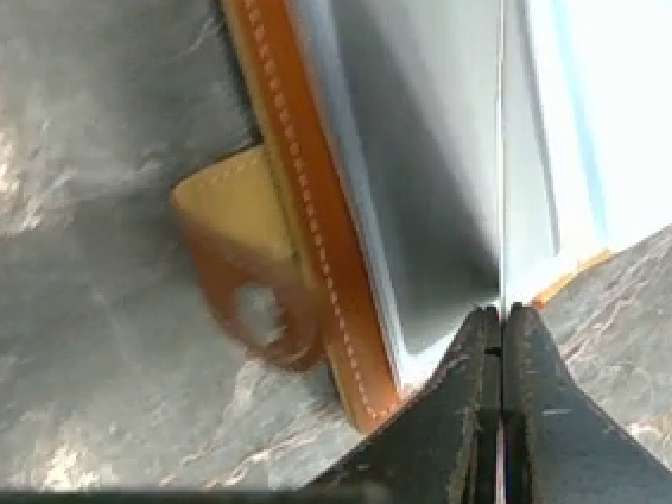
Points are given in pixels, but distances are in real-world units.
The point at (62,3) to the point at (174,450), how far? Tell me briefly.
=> About 7.7 centimeters apart.
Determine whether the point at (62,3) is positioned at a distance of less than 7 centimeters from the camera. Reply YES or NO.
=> NO
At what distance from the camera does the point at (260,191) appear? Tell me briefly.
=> Its depth is about 17.1 centimeters.
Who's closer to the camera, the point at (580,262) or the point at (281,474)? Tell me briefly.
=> It's the point at (281,474).
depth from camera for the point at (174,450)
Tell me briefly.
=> Roughly 17.3 centimeters.
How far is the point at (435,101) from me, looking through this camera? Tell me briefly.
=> It's roughly 18.6 centimeters from the lens.
